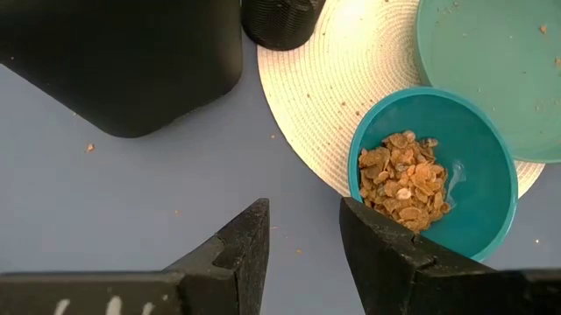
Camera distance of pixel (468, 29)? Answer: 35.1 centimeters.
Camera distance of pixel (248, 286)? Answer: 6.6 centimeters.
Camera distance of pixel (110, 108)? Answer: 19.8 centimeters.
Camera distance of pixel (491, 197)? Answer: 25.6 centimeters.
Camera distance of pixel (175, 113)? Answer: 24.9 centimeters.
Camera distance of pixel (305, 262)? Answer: 27.5 centimeters.
